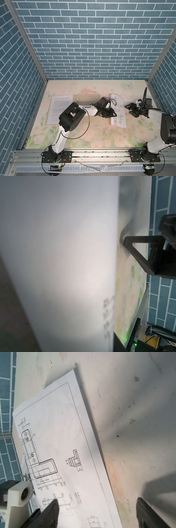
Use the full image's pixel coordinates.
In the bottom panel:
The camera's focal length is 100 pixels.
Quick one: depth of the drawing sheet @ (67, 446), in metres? 0.138
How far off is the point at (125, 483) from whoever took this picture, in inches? 4.2
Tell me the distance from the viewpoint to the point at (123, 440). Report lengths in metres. 0.101
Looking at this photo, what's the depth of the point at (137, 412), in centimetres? 8.7
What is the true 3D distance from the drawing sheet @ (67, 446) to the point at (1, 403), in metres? 0.603
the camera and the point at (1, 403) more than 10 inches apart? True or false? true
